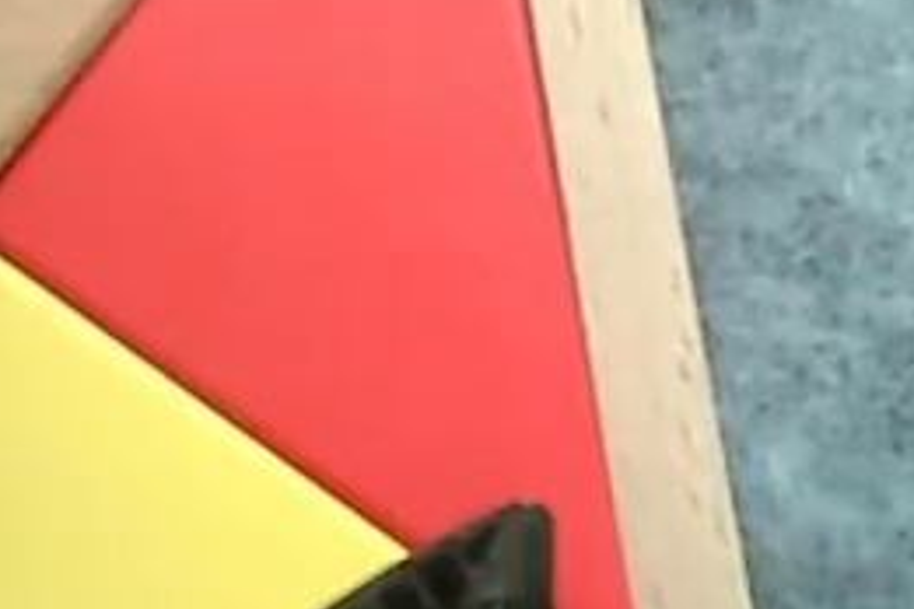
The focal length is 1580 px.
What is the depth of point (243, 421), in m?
0.13
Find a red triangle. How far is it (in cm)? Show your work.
Location: (288, 183)
Opposite edges: (7, 254), (552, 161)
Span in pixels = √((552 − 7)² + (254 − 161)²) = 553 px
Physical span ≈ 4.7 cm
Depth = focal length × physical span ÷ span in pixels = 1580 × 4.7 ÷ 553 = 13.4 cm
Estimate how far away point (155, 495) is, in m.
0.13
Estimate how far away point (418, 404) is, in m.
0.13
